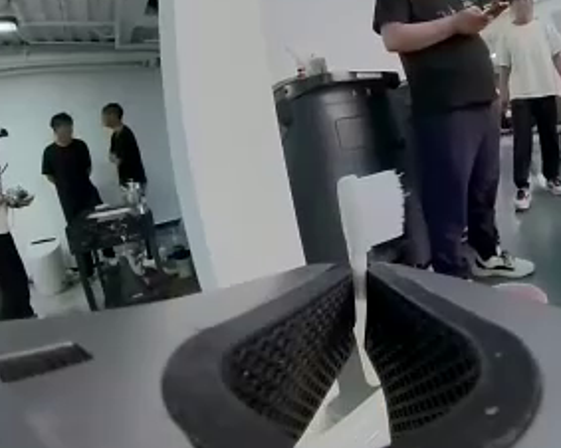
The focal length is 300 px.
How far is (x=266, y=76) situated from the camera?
71.1 cm

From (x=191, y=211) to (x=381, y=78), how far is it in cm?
83.2

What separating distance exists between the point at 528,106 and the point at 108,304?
3.314 m

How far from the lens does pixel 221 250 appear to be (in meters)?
0.720

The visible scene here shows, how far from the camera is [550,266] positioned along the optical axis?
1.063 m

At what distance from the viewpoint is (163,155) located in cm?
374.4

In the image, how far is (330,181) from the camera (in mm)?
1068

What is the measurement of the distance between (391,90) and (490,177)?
562 mm

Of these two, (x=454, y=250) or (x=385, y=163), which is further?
(x=385, y=163)

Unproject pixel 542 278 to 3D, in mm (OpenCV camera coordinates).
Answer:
(1082, 325, 1030)

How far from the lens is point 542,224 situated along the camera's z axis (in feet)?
4.671

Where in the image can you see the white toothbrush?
[369, 217]

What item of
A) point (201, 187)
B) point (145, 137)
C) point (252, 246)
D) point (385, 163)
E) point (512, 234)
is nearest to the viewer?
point (201, 187)

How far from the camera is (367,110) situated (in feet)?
3.504

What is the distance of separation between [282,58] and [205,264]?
1.061 meters

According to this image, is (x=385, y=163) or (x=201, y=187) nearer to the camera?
(x=201, y=187)

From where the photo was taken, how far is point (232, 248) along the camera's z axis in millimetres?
734

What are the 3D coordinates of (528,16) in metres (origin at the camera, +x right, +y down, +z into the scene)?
(1.894, -1.504, 1.396)
